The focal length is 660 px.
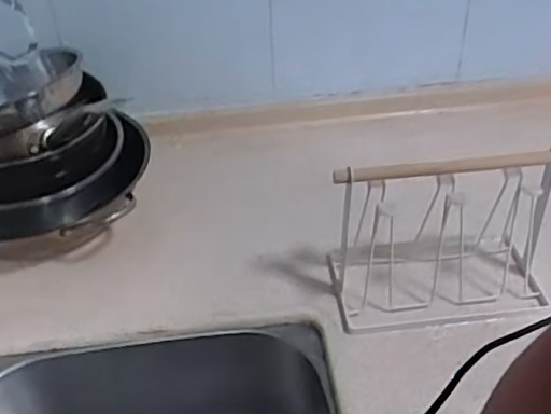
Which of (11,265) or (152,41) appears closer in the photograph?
(11,265)

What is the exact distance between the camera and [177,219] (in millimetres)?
885

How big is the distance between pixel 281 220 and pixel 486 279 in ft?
0.91

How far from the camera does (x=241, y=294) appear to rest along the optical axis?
76.6cm

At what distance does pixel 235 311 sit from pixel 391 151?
19.38 inches

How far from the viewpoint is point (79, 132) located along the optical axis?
2.670 ft

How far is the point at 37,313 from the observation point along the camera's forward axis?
0.77 m

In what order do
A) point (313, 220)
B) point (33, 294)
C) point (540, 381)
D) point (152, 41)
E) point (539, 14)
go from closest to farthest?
point (540, 381), point (33, 294), point (313, 220), point (539, 14), point (152, 41)

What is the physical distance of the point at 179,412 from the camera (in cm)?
83.5

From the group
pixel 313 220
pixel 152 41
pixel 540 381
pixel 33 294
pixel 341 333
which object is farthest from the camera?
pixel 152 41

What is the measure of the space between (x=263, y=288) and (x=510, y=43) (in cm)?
60.6

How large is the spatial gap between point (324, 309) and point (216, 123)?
437 mm

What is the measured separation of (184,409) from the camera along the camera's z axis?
2.741 ft

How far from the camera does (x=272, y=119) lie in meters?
1.08

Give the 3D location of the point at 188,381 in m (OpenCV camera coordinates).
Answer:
(-0.104, 0.210, 0.805)

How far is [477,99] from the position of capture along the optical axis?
1114 millimetres

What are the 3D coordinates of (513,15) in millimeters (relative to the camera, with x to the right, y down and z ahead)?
(374, -300, 1032)

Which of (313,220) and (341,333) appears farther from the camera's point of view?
(313,220)

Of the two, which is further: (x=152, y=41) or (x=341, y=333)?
(x=152, y=41)

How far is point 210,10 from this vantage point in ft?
3.62

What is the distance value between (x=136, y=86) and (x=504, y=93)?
0.66m

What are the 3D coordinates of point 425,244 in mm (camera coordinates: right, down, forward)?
(189, 47, 828)

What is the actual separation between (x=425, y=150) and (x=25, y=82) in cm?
64.0
